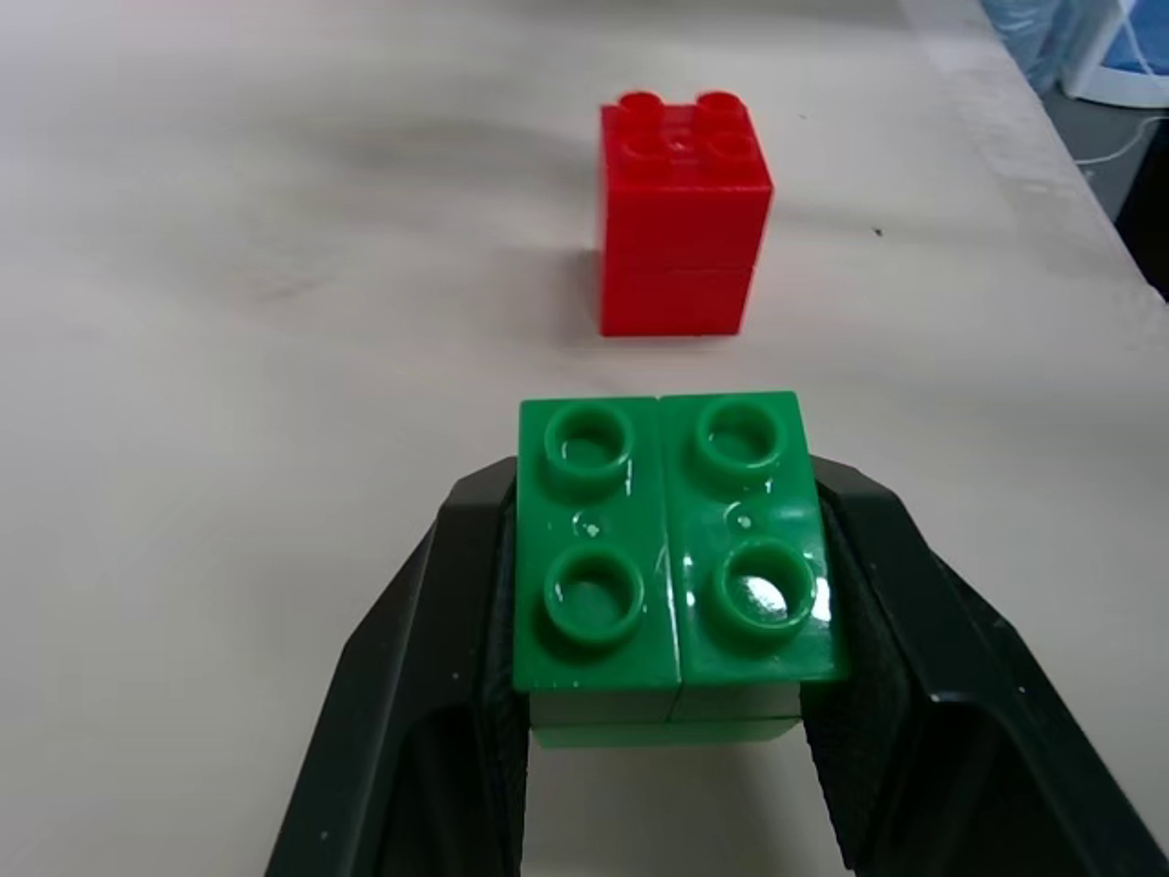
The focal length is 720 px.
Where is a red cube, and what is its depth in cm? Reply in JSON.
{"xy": [682, 216], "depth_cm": 13.2}
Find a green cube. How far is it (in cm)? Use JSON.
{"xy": [671, 549], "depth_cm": 7.4}
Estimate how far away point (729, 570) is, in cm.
7.1
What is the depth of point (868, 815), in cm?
6.5
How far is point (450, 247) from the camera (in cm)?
16.7
